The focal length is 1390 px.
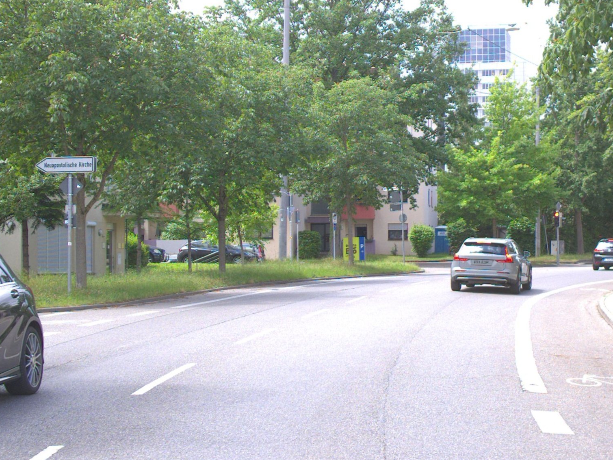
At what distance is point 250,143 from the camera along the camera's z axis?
44641 mm

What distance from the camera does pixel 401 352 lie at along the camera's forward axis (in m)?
18.7

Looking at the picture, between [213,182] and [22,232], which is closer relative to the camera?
[213,182]

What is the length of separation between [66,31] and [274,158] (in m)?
13.4

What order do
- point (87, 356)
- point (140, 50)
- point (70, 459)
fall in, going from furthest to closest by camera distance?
point (140, 50)
point (87, 356)
point (70, 459)

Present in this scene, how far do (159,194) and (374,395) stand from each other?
102 ft

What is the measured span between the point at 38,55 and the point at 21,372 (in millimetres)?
21525

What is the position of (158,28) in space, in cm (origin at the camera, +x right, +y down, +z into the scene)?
(-341, -460, 3204)

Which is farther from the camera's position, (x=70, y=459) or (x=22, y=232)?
(x=22, y=232)

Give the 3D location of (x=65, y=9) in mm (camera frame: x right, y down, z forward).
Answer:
(-5390, -4902, 31174)

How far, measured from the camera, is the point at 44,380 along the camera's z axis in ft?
42.2

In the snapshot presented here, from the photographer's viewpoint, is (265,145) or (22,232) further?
(22,232)

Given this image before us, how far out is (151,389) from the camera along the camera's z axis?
13819 mm

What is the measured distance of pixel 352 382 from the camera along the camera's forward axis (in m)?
14.7

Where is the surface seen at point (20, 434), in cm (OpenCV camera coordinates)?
(-220, 156, 1075)

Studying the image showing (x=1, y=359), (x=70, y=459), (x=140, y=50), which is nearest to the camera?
(x=70, y=459)

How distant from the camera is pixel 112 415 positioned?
1176 centimetres

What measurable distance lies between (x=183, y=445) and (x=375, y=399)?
3.36 metres

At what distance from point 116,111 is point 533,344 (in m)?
13.6

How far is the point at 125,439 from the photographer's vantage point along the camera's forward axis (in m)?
10.5

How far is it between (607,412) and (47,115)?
77.2ft

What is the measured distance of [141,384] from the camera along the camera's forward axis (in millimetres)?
14248

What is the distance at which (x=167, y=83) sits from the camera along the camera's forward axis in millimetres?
31441
